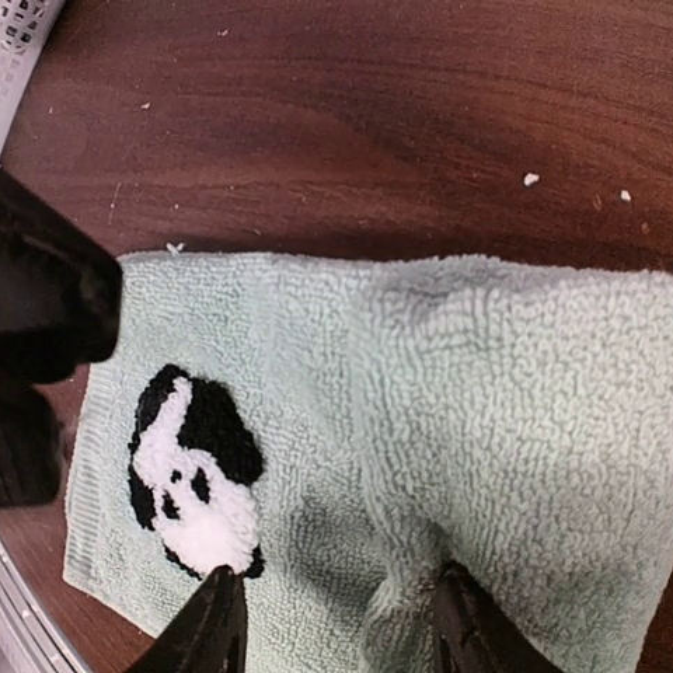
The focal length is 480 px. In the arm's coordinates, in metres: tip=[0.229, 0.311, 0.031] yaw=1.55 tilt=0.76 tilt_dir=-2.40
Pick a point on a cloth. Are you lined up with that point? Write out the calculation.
Cloth: at (494, 414)
Where the gripper would land if lowered vertically: (349, 581)
Offset right in the picture ~ 0.037 m
Offset up in the picture ~ 0.040 m
Picture right, in the arm's axes = (cos(yaw), sin(yaw)) = (cos(1.55), sin(1.55)) = (0.021, 1.000)
Picture up, in the arm's axes = (-sin(yaw), cos(yaw)) = (-1.000, 0.021)
Move = offset right * picture right + offset up * picture up = 0.037 * (0.021, 1.000) + 0.040 * (-1.000, 0.021) = (-0.039, 0.038) m
New position = tip + move = (0.229, 0.311) + (-0.039, 0.038) = (0.190, 0.349) m
Distance to move = sqrt((-0.039)**2 + 0.038**2) = 0.054 m
Lined up (within 0.02 m)? 0.054 >= 0.02, so no
